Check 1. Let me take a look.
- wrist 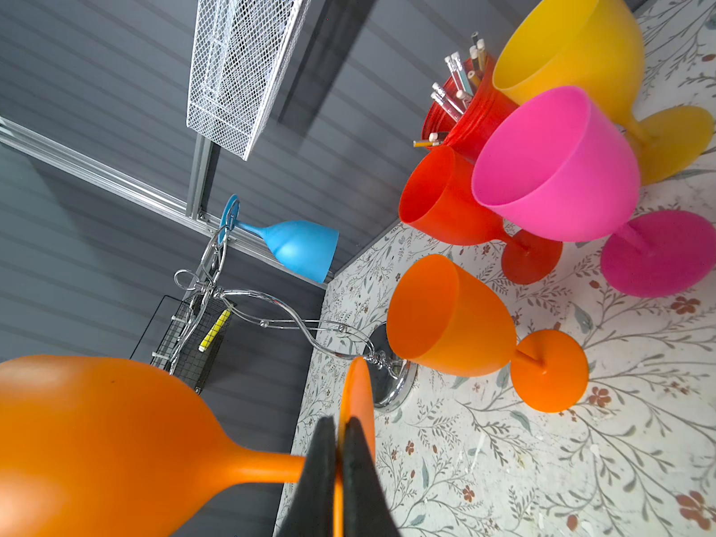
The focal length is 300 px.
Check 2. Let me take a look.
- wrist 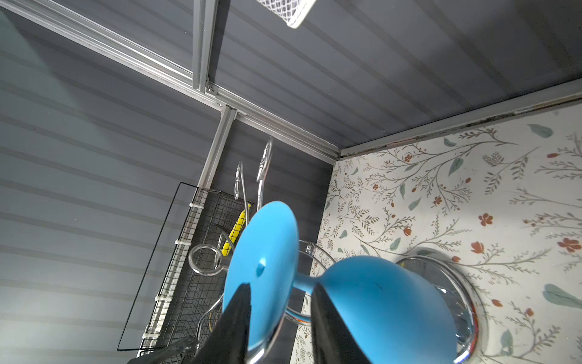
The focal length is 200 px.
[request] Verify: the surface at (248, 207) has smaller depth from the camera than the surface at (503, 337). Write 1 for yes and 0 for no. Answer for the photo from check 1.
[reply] 0
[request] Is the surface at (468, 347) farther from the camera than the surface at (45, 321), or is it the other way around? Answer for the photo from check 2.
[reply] surface at (45, 321)
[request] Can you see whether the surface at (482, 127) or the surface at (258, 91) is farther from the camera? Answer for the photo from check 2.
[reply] surface at (258, 91)
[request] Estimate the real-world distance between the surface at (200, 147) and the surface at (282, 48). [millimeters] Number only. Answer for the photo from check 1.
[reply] 381
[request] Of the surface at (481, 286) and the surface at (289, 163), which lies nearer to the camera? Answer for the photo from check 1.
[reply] surface at (481, 286)
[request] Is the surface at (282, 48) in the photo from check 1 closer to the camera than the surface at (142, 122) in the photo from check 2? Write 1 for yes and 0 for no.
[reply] 1
